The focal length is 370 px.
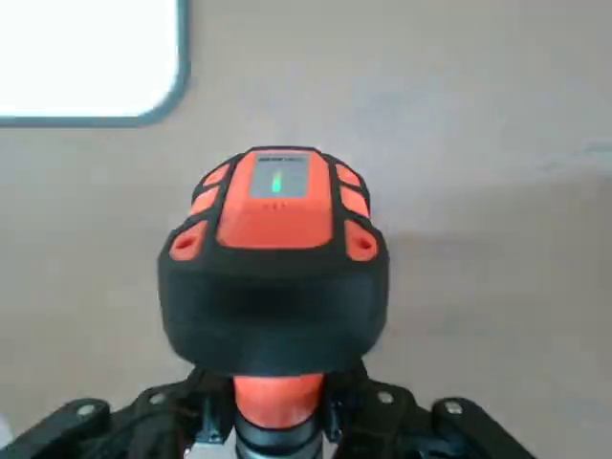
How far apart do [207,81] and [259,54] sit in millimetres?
40

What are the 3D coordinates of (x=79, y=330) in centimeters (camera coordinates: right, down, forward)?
(-17.4, 7.4, 27.9)

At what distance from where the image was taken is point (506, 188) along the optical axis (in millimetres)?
256

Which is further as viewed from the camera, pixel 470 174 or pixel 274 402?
pixel 470 174

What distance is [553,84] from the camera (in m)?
0.247

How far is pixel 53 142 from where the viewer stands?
0.866ft

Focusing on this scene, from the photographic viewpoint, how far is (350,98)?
0.253 m

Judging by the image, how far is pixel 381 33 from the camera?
0.248 metres

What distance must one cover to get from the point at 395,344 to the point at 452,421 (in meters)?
0.185

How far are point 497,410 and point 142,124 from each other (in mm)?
333

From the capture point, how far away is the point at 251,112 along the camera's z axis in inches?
10.10

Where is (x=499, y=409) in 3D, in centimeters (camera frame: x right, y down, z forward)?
(14.2, 13.2, 27.3)

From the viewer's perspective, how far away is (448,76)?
0.818 feet

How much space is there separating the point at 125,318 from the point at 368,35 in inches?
10.54

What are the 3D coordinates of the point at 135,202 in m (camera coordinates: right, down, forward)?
(-0.126, -0.023, 0.266)

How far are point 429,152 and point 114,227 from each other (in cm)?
23.2

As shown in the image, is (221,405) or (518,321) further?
(518,321)

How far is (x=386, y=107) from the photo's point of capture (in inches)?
9.95

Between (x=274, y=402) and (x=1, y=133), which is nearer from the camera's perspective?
(x=274, y=402)

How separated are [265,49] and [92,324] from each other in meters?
0.239

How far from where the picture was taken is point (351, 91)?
0.829 ft
